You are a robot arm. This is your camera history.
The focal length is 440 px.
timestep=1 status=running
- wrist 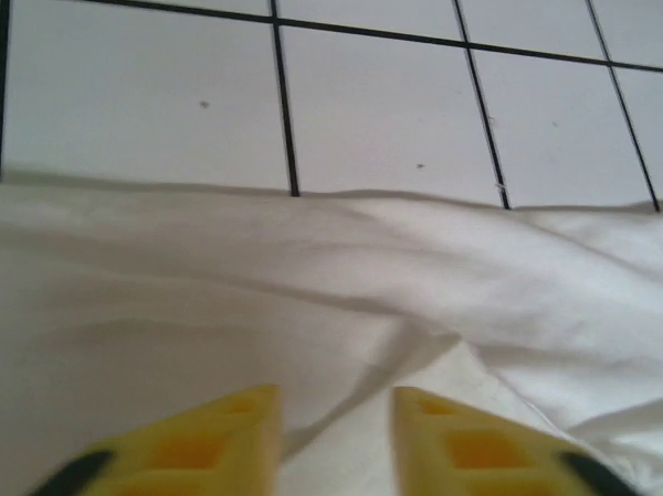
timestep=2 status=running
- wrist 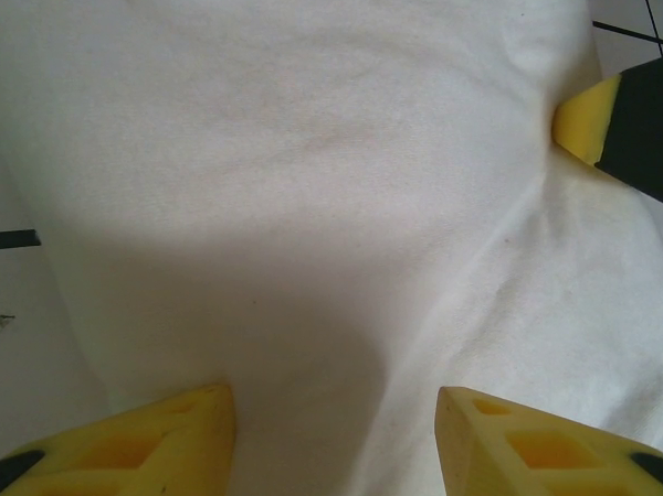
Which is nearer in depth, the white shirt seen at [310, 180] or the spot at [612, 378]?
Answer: The white shirt seen at [310, 180] is the nearer one.
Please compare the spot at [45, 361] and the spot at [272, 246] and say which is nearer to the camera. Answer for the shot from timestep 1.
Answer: The spot at [45, 361] is the nearer one.
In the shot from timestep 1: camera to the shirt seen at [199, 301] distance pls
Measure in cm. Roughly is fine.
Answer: The camera is 15 cm from the shirt seen at [199, 301].
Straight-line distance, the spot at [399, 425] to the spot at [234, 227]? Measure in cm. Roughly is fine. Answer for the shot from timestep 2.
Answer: My estimate is 7 cm.
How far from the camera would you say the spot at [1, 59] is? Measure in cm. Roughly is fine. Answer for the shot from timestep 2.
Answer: Roughly 10 cm from the viewpoint.
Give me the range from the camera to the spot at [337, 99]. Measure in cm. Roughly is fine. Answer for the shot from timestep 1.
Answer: Close to 19 cm.
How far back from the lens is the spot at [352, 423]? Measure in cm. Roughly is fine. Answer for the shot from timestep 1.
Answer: 15 cm, roughly.
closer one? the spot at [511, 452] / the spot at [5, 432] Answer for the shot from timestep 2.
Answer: The spot at [511, 452].
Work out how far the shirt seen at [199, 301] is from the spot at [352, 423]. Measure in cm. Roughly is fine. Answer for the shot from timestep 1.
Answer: That's roughly 7 cm.
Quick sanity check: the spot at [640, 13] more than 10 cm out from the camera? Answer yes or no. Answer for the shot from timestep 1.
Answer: yes
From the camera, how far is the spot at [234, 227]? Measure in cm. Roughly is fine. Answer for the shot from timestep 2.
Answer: 11 cm or so.
